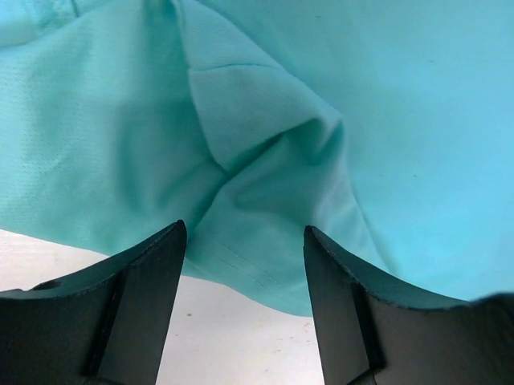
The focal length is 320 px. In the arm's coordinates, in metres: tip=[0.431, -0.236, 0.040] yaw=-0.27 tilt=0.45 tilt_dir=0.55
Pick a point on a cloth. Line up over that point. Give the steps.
Cloth: pixel (250, 120)
Where the gripper would land: (237, 219)
Offset right in the image ≈ 0.009 m
Offset up in the image ≈ 0.048 m
Image right, in the arm's axes = (cos(yaw), sin(yaw)) = (cos(-0.27), sin(-0.27)) = (0.964, -0.267)
Image up, in the arm's axes = (-sin(yaw), cos(yaw)) = (0.267, 0.964)
Move = offset right × image right + offset up × image up = 0.009 × (0.964, -0.267) + 0.048 × (0.267, 0.964) = (0.021, 0.044) m
Goal = tip + move = (0.431, -0.236) + (0.021, 0.044) = (0.452, -0.192) m
Length of the move = √(0.021² + 0.044²) = 0.049 m
Lined up before the move (within 0.02 m)? 0.049 ≥ 0.02, so no
